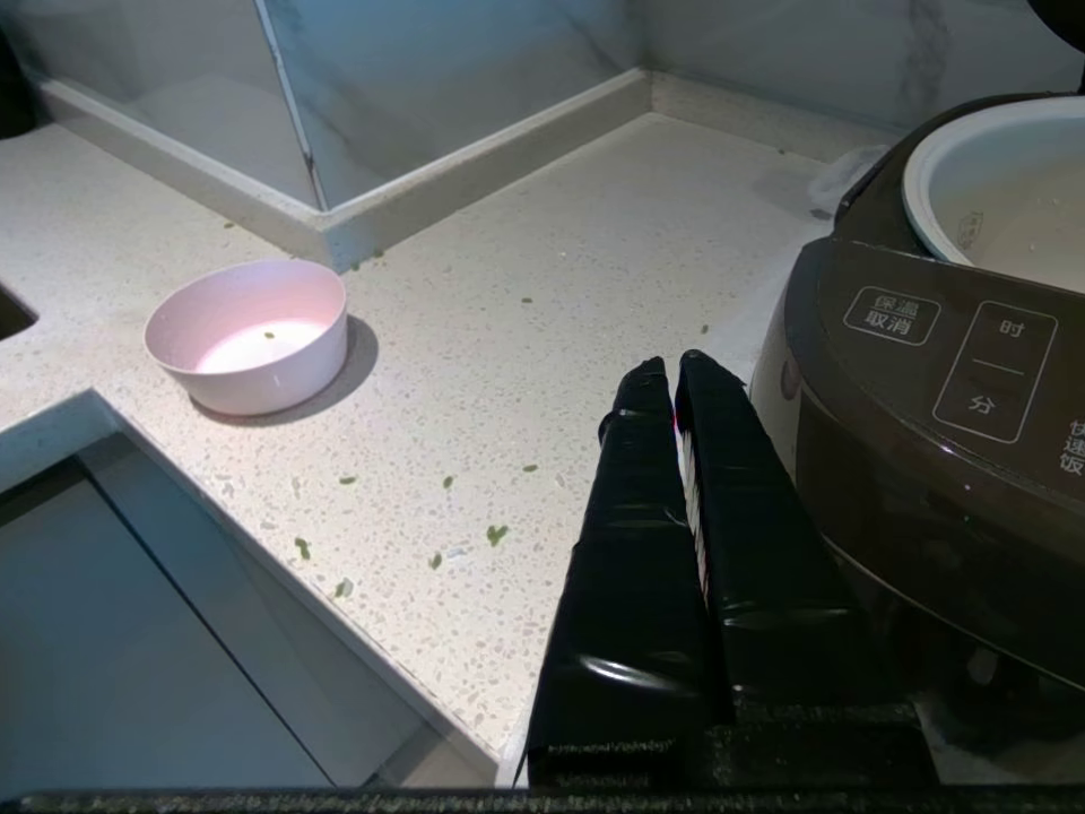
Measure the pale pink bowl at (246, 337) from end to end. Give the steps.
Actual size: about 12.2 cm
Edges: (145, 337), (346, 337)
Size in pixels = 346 - 145 = 201 px
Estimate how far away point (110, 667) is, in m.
0.60
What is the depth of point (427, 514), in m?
0.40
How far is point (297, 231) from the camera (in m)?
0.56
